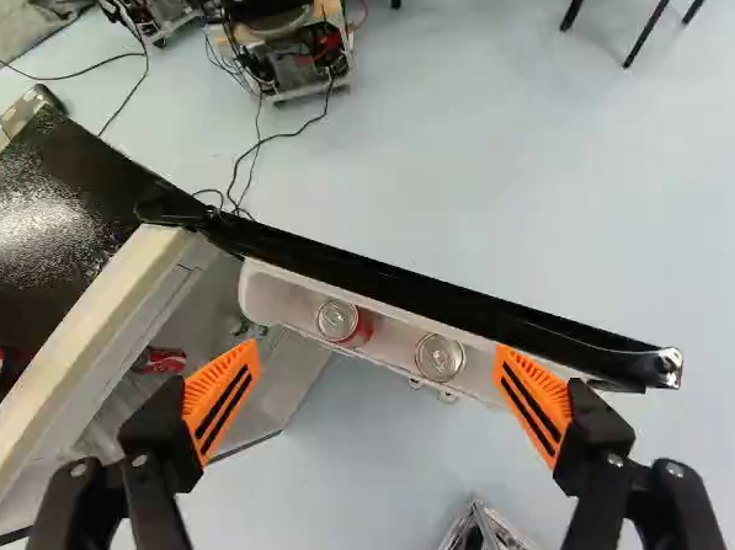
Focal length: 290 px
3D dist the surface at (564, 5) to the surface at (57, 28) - 331 centimeters
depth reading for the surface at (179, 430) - 11 centimeters
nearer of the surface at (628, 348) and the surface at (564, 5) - The surface at (628, 348)
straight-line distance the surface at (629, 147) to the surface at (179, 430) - 156 centimeters
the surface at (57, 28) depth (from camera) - 213 centimeters
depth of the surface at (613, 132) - 112 centimeters
